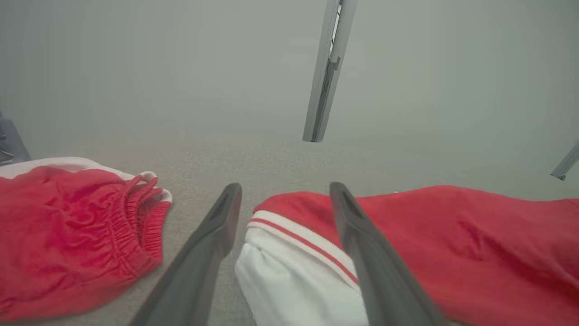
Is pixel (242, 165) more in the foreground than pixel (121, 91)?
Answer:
yes
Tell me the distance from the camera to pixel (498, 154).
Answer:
The estimated depth of pixel (498, 154) from the camera is 0.784 m.
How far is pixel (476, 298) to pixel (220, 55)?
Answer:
Going straight from pixel (476, 298) to pixel (220, 55) covers 0.678 m.
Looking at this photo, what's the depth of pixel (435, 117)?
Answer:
The camera is separated from pixel (435, 117) by 0.709 m.
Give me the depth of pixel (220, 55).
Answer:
Pixel (220, 55) is at a depth of 0.585 m.
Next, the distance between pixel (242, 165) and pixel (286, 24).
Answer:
Between pixel (242, 165) and pixel (286, 24), the distance is 0.441 m.
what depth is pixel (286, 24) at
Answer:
Seen from the camera, pixel (286, 24) lies at a depth of 0.557 m.
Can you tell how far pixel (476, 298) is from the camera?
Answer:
As far as I can tell, pixel (476, 298) is 0.177 m from the camera.
